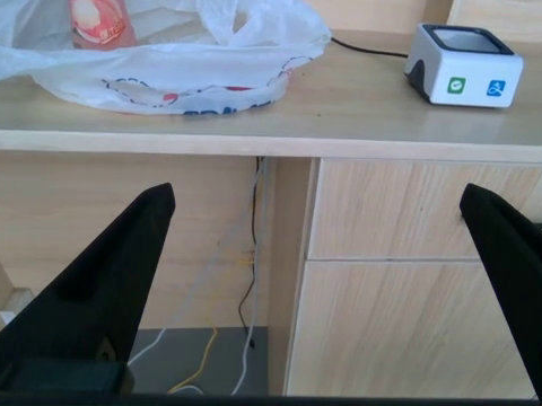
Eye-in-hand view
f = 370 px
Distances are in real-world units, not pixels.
From the spot at (181, 40), how far is the spot at (408, 88)? -> approximately 28.1 cm
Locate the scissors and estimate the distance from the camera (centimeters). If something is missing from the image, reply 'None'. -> None
Where in the image do you see the scanner, and how far from the camera (in centimeters)? If something is missing from the image, reply 'None'. -> (464, 68), 37.6 cm
